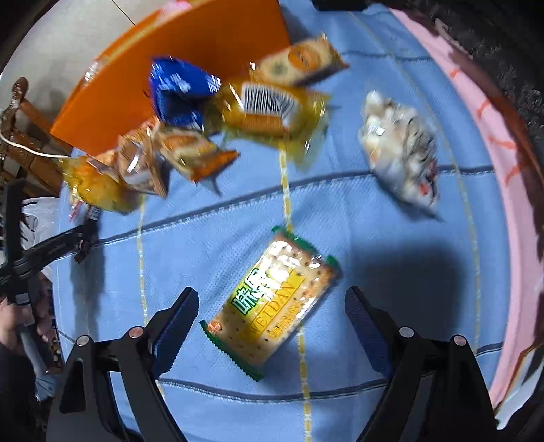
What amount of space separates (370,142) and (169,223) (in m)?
0.177

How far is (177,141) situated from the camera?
156mm

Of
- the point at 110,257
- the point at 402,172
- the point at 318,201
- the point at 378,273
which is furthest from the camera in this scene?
the point at 110,257

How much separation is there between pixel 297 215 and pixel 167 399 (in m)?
0.225

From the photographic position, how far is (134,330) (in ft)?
0.210

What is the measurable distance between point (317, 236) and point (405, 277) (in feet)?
0.232

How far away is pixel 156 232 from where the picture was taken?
0.183 m

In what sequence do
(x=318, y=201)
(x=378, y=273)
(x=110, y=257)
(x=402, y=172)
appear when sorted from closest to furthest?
1. (x=402, y=172)
2. (x=378, y=273)
3. (x=318, y=201)
4. (x=110, y=257)

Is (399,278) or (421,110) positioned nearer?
(399,278)

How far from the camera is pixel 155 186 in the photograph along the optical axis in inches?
7.23

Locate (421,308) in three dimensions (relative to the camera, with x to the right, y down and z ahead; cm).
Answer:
(10.7, 6.1, 11.3)

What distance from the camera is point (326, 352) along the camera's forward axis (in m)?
0.122

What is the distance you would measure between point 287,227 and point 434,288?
121 mm

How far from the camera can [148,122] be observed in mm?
206

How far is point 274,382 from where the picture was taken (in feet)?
0.406

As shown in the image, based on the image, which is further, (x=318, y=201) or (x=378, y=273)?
(x=318, y=201)

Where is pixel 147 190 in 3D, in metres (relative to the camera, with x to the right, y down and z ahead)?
(-0.127, -0.033, 0.188)

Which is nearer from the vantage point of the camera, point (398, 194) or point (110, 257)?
point (398, 194)

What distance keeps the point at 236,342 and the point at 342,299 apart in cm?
7.8

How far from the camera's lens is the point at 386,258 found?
129 millimetres

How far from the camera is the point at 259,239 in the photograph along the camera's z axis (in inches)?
6.07

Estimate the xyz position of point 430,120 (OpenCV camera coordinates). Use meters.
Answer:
(0.150, -0.099, 0.141)

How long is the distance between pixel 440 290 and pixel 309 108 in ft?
0.554
